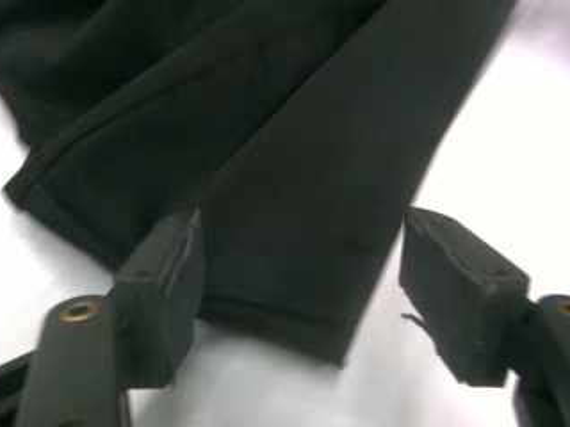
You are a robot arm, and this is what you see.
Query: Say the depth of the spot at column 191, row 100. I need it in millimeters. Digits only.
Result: 136
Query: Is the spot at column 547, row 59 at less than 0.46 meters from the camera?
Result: Yes.
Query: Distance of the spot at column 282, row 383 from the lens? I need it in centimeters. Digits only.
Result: 11.3
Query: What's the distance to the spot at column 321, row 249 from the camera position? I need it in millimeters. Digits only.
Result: 127
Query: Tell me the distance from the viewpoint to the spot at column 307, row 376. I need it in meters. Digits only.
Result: 0.116
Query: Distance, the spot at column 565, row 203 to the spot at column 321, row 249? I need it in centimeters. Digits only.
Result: 13.4
